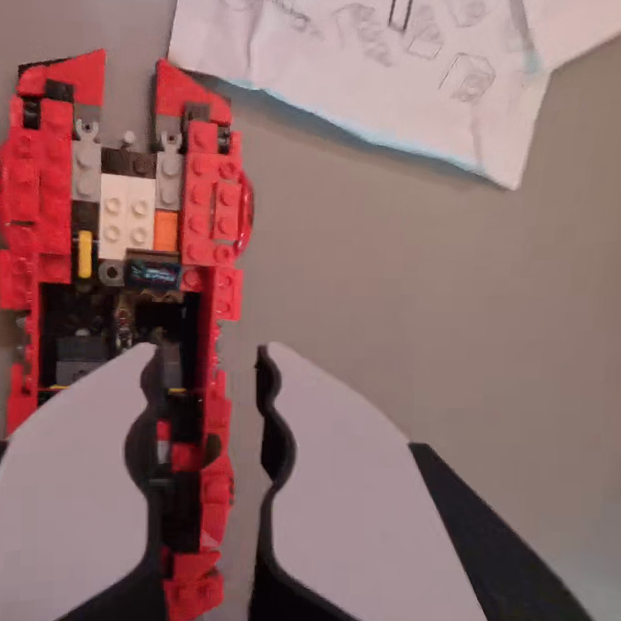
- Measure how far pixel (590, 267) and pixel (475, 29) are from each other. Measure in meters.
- Around 0.103 m
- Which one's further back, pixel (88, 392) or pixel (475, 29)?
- Pixel (475, 29)
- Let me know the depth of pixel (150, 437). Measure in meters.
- Around 0.099 m
